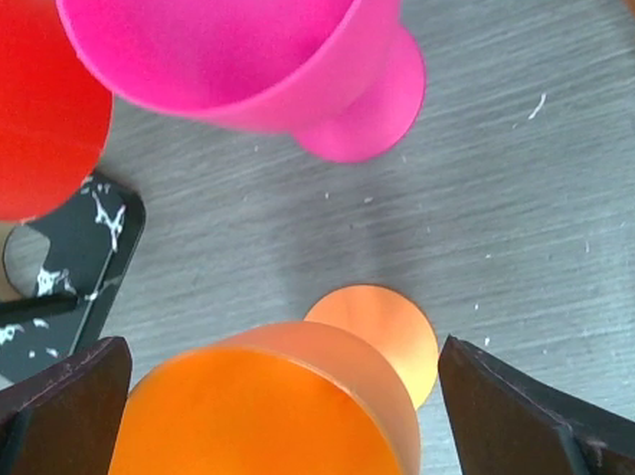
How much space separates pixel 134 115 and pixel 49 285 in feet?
0.358

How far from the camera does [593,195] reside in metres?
0.262

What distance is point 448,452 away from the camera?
0.922 ft

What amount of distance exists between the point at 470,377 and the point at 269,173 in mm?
197

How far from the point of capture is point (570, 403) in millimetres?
97

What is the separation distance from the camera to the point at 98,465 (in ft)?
0.395

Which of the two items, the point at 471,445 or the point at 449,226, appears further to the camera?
the point at 449,226

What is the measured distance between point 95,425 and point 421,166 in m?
0.205

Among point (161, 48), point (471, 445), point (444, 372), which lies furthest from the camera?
point (161, 48)

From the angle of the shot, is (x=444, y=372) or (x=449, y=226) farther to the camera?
(x=449, y=226)

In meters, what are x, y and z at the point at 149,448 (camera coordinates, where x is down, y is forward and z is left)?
(0.060, 0.154, 0.048)

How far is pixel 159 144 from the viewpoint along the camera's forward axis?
319mm

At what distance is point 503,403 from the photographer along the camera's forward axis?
106 mm

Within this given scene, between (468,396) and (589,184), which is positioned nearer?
(468,396)

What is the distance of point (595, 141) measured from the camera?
262mm

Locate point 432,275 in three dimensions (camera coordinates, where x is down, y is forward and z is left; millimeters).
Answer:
(19, 281, -57)

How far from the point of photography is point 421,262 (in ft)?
0.928

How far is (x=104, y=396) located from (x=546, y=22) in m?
0.246

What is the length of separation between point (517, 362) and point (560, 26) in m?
0.155

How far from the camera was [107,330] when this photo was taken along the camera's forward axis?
1.088ft

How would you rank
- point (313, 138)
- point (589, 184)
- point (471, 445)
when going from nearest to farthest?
point (471, 445), point (589, 184), point (313, 138)

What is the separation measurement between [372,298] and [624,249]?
0.117 meters

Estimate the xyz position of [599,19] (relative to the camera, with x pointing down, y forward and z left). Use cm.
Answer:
(-9.5, 26.1, -12.4)
